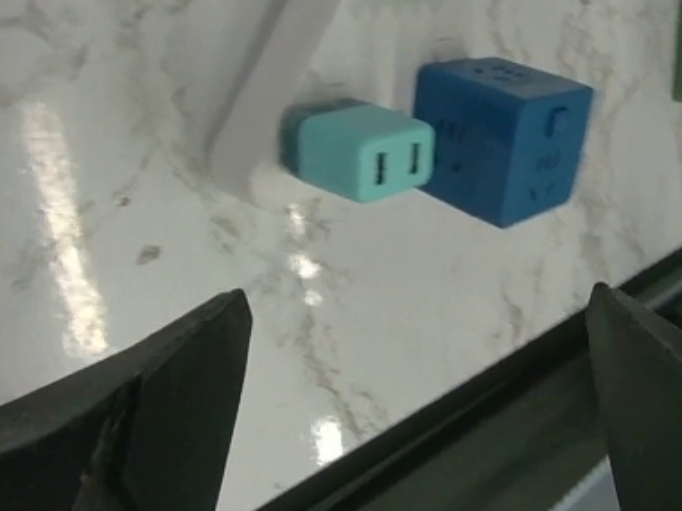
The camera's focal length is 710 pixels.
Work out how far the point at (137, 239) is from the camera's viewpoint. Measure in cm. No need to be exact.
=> In this image, the depth of the point at (137, 239) is roughly 29 centimeters.
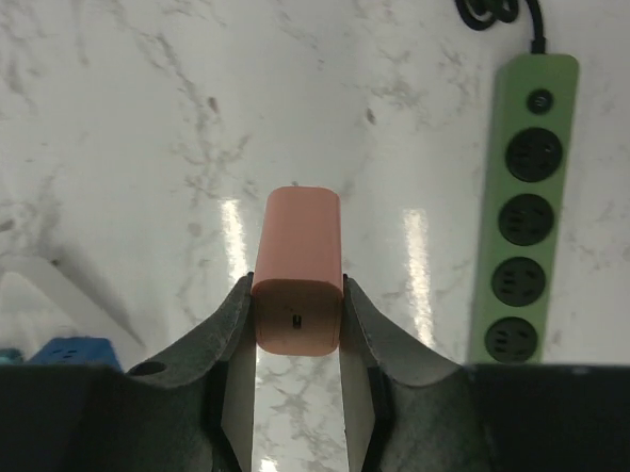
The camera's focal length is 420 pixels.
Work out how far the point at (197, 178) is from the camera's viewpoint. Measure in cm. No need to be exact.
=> In this image, the depth of the point at (197, 178) is roughly 35 centimeters.
